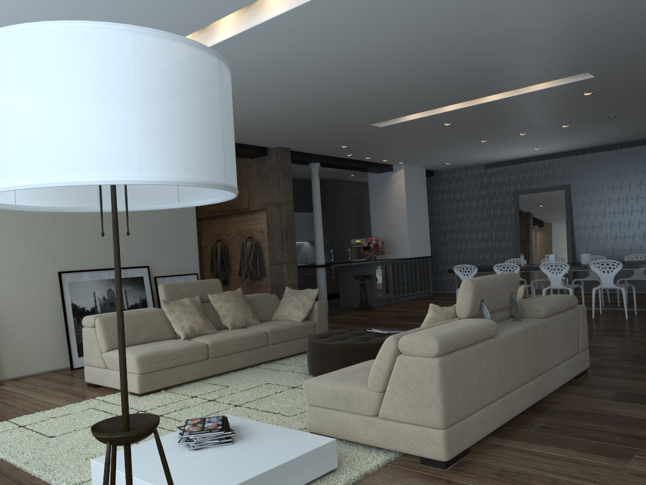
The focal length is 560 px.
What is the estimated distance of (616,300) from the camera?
10.0 m

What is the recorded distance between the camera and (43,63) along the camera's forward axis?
4.07ft

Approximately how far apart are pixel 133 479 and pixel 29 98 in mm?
1981

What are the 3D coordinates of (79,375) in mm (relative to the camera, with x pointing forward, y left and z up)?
(6092, 2655, -1446)

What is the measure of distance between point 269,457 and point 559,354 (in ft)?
8.40

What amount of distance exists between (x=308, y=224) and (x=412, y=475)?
11.2 metres

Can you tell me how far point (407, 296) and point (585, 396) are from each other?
8266 mm

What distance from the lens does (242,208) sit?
33.1ft

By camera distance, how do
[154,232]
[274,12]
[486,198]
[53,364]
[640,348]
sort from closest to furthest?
[274,12] < [640,348] < [53,364] < [154,232] < [486,198]

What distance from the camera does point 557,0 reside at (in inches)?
170

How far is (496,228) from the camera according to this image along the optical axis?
12914mm

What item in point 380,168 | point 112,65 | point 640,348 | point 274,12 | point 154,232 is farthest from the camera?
point 380,168

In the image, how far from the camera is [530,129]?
30.3ft

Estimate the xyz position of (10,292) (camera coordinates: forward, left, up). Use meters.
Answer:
(6.15, 3.43, -0.54)

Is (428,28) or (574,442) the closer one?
(574,442)

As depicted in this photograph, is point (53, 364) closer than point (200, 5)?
No

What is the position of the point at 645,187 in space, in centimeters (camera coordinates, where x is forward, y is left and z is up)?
(1091, -628, 106)

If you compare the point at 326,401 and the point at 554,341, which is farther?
the point at 554,341

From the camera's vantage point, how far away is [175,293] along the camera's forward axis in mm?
5999

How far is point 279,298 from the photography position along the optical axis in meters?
9.53

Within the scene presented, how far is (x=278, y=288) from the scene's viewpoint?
9.54 metres

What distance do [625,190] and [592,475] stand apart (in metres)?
9.86

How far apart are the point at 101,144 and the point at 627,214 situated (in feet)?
38.9
